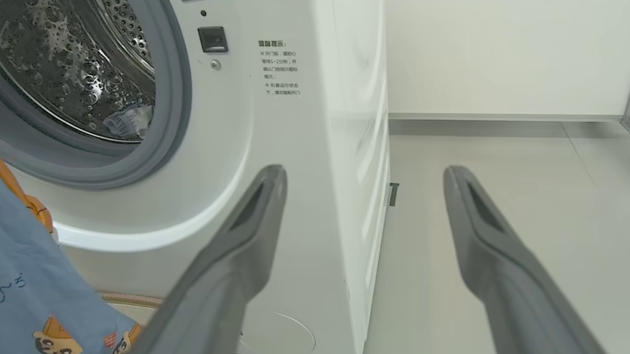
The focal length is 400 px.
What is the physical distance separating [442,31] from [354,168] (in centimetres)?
65.1

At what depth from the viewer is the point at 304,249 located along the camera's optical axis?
17.21 inches

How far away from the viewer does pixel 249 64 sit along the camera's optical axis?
332 millimetres

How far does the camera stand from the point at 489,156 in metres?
1.045

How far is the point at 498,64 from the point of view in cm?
96.6

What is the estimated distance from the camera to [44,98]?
1.802 ft

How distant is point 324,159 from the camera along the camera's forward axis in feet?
1.200

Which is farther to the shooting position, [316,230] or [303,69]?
[316,230]

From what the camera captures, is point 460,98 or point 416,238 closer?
point 416,238

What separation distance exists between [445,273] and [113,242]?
0.536 metres

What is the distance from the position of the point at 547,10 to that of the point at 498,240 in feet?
3.322

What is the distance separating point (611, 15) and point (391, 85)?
53.6cm

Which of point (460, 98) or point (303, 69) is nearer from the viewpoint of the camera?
point (303, 69)

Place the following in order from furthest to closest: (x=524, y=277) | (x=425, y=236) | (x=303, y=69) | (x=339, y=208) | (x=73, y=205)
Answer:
(x=425, y=236) → (x=73, y=205) → (x=339, y=208) → (x=303, y=69) → (x=524, y=277)

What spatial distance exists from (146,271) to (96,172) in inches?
5.41

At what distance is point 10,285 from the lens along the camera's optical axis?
36.1 centimetres

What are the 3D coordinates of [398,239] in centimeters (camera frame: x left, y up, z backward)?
(-16.8, -13.0, -81.2)

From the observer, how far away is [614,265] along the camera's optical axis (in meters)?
0.667

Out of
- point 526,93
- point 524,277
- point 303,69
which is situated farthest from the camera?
point 526,93

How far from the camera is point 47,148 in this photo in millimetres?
497

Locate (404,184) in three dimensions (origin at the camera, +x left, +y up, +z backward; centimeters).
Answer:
(-22.1, -1.8, -98.5)

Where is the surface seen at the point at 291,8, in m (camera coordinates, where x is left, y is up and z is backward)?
(0.018, 0.126, -0.299)

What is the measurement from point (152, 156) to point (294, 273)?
0.657 feet
